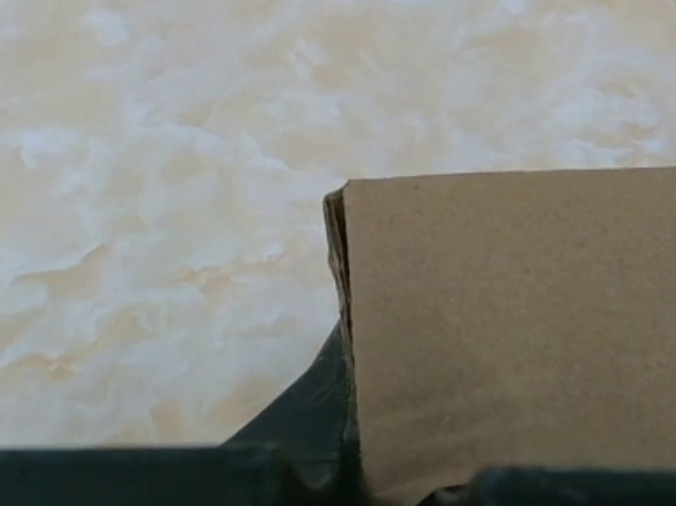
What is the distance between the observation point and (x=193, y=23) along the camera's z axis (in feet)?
0.83

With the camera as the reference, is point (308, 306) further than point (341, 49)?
No

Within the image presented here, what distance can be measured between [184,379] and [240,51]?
0.403ft

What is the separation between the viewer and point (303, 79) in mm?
234

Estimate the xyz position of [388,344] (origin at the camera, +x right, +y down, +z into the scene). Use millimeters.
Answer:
(6, 11, 81)

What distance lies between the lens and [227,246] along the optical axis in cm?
20.1

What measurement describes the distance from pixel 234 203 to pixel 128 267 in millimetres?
36

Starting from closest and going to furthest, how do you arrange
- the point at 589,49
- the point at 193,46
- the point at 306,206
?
1. the point at 306,206
2. the point at 589,49
3. the point at 193,46

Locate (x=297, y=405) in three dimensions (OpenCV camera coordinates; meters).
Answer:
(-0.005, 0.021, 0.094)

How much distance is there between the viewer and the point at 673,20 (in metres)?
0.23

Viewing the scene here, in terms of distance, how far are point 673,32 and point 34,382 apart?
0.23 metres

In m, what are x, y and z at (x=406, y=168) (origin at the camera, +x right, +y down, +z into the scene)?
(0.021, -0.026, 0.209)

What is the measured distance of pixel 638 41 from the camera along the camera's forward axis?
0.23 meters

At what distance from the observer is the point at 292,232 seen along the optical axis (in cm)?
20.1

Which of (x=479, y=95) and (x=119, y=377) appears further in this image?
(x=479, y=95)

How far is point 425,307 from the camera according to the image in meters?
0.09

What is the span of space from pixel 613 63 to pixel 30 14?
0.712 ft

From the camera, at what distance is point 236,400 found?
17.6 cm

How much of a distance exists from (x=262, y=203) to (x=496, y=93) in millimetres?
85

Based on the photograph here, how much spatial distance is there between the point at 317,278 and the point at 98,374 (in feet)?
0.21

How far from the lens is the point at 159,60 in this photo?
0.25 meters

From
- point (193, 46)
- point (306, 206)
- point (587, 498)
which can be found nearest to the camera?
point (587, 498)

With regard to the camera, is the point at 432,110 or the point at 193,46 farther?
the point at 193,46
